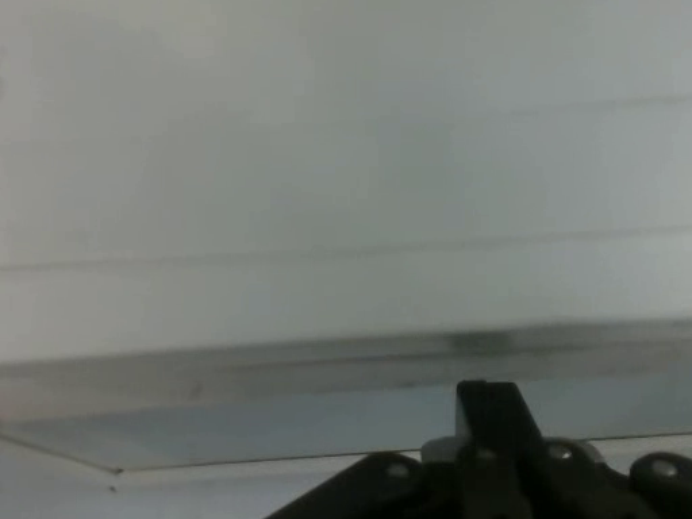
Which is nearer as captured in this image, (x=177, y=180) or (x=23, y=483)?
(x=177, y=180)

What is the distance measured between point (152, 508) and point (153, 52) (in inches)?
13.21

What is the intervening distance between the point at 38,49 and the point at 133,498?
331 millimetres

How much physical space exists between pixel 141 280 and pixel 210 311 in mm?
18

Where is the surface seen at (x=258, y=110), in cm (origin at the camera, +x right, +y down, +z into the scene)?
(-2.1, -3.6, 20.0)

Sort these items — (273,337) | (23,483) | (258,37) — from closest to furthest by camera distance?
(273,337) → (258,37) → (23,483)

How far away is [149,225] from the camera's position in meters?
0.191

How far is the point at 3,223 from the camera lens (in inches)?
7.53

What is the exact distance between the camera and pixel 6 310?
7.28 inches

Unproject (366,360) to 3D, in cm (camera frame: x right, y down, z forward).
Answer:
(0.5, 2.4, 19.5)

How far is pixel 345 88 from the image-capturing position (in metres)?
0.201

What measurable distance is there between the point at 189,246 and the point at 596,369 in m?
0.108

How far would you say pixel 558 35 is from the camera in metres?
0.204

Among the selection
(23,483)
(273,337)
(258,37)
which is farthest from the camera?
(23,483)

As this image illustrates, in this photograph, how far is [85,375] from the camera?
192 millimetres

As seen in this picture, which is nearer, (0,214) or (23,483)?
(0,214)

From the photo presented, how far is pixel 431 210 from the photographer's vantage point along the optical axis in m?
0.190

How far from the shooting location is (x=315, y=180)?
193mm

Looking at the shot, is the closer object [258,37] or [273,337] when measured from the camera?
[273,337]

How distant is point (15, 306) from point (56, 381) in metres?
0.021

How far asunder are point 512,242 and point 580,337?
27 mm

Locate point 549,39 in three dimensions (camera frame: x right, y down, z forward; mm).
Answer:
(50, -54, 203)

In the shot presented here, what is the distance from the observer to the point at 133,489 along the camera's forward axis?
0.474 metres
